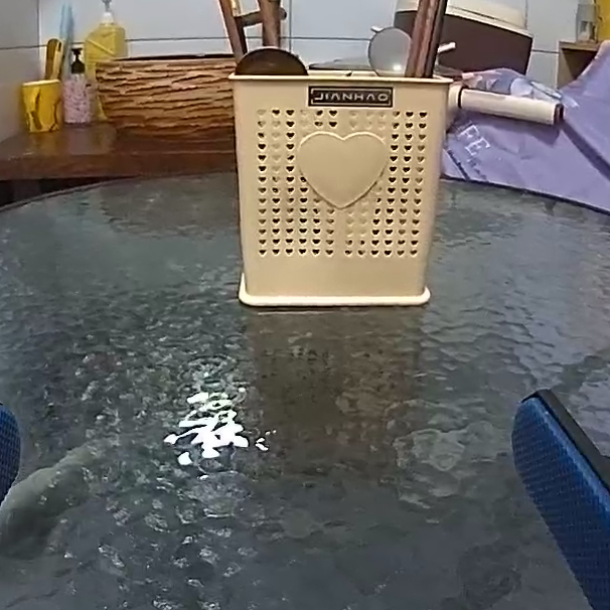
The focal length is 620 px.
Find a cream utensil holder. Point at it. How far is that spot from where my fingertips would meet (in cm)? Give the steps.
Where the fingertips would meet: pixel (266, 381), depth ≈ 13.1 cm
Cream utensil holder: pixel (338, 156), depth ≈ 39.0 cm
Forward = object depth - fingertip depth = 39.0 - 13.1 = 25.9 cm
Right of the fingertips ≈ 4.5 cm
Down from the fingertips ≈ -7.6 cm
Distance = sqrt(forward^2 + right^2 + down^2) = sqrt(25.9^2 + 4.5^2 + (-7.6)^2) = 27.4 cm
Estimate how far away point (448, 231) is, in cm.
59.4
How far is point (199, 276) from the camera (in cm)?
48.0
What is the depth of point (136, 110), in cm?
102.4
